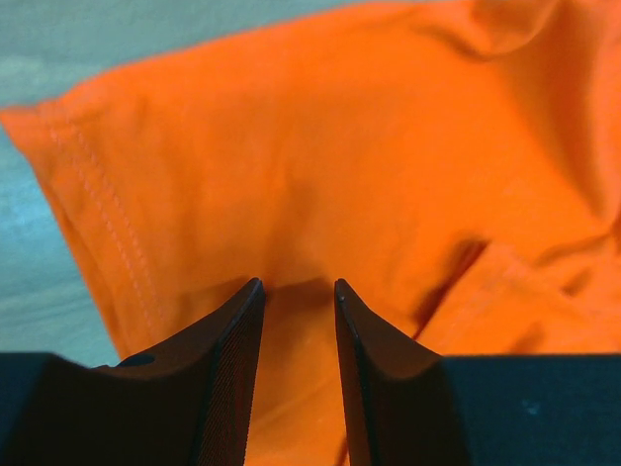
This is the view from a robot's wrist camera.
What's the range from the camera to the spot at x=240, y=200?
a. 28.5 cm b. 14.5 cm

b

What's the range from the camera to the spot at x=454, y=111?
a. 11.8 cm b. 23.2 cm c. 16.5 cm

c

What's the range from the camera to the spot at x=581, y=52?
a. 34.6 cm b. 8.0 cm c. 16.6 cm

c

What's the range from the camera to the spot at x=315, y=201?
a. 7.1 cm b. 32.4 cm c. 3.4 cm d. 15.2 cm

d

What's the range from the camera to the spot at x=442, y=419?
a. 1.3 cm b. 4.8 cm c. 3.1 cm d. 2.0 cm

b

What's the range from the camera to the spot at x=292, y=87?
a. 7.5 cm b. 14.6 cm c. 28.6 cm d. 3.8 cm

b

